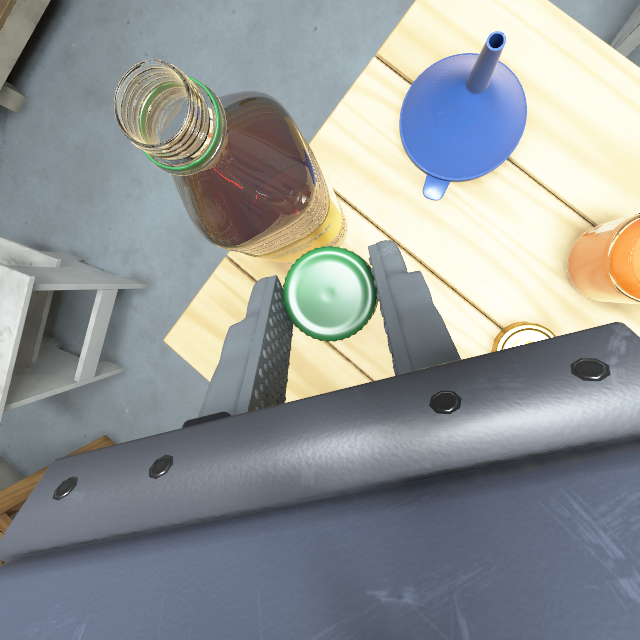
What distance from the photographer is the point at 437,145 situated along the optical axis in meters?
0.351

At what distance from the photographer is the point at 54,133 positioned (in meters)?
1.412

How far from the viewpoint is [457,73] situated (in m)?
0.319

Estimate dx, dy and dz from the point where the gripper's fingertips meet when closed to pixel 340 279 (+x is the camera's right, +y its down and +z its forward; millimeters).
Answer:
(4, 1, -13)

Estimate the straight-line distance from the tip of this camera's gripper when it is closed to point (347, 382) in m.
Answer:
0.274

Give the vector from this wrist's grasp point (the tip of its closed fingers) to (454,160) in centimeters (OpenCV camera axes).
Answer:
(11.9, -13.0, 20.0)

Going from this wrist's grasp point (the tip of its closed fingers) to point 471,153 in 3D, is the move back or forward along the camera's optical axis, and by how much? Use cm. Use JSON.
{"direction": "forward", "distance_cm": 19.2}

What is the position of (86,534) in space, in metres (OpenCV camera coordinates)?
(-0.038, 0.035, 0.063)

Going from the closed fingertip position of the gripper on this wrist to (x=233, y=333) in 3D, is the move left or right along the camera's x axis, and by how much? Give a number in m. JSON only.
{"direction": "left", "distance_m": 0.031}

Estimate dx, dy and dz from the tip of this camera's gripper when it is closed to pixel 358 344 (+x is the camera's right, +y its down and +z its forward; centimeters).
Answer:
(3.7, 4.1, 25.4)

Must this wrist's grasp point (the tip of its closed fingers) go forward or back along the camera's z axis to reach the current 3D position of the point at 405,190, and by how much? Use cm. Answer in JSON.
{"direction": "forward", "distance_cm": 23.2}

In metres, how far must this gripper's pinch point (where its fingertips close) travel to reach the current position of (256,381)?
0.064

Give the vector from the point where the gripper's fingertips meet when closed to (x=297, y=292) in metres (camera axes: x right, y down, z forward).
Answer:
(-0.012, 0.005, -0.009)

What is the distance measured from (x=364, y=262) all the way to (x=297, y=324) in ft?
0.111

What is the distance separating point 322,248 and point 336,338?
1.32 inches

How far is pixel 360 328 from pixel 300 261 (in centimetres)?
3.3

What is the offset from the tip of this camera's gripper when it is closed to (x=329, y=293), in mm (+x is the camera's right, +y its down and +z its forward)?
(0, 6, -11)

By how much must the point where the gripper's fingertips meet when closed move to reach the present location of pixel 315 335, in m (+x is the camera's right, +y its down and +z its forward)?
(-0.005, 0.021, -0.009)

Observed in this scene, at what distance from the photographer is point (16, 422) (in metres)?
1.555

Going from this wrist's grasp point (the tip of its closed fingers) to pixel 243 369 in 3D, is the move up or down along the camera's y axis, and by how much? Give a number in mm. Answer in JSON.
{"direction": "down", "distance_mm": 29}
